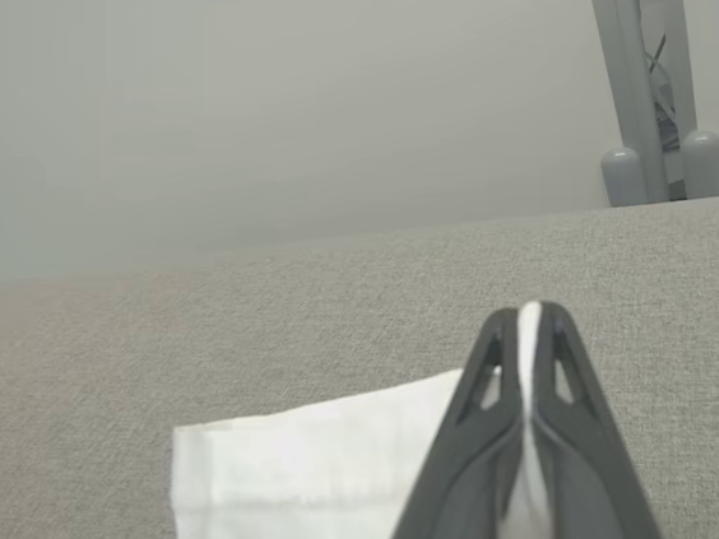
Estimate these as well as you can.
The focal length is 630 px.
Q1. Estimate the distance that separates the spot at pixel 511,154 and the spot at pixel 176,31. Give it in inches.
A1. Around 13.2 inches

Q2. Find which of the spot at pixel 282,306 and the spot at pixel 511,154 lies farther from the camera.
A2. The spot at pixel 511,154

Q3. Need to know how much deeper the spot at pixel 495,201 is than the spot at pixel 222,371. Give it in inches.
A3. Around 12.8 inches

Q4. dist the spot at pixel 222,371 to the spot at pixel 353,212? Give it in inches.
A4. Around 16.6 inches

Q5. depth from camera for the spot at pixel 176,31
Give it in inches.
A5. Around 25.5 inches

Q6. Distance of the spot at pixel 353,212 from the lens? Give it in inches.
A6. Around 28.5 inches

Q7. What's the range from the camera to the spot at pixel 10,98? Give it in inches.
A7. Around 31.0 inches

Q8. Measure the straight-line distance from the spot at pixel 282,306 to the spot at pixel 10,98. Give it in inches.
A8. Around 23.0 inches

